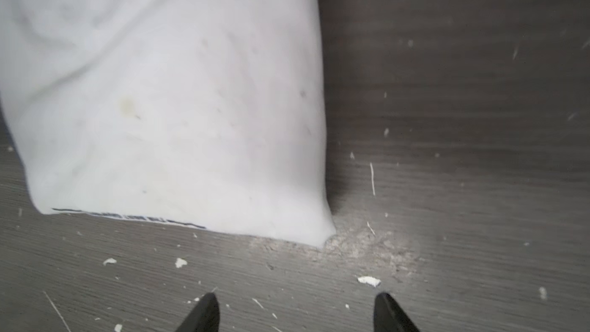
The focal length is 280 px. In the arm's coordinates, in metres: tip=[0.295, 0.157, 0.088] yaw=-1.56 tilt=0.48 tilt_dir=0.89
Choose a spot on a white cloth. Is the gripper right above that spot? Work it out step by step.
White cloth: pixel (151, 11)
Going straight down, the gripper lands at: (346, 216)
Error right in the image ≈ -0.085 m
Error up in the image ≈ 0.101 m
Image right, in the arm's axes = (cos(yaw), sin(yaw)) = (cos(-1.56), sin(-1.56)) = (0.011, -1.000)
Image up, in the arm's axes = (-sin(yaw), cos(yaw)) = (1.000, 0.011)
Move = error right × image right + error up × image up = -0.085 × (0.011, -1.000) + 0.101 × (1.000, 0.011) = (0.100, 0.086) m
New position = tip + move = (0.295, 0.157) + (0.100, 0.086) = (0.395, 0.243) m
Length of the move = √(0.100² + 0.086²) = 0.132 m
Lined up (within 0.02 m)? 0.132 ≥ 0.02, so no
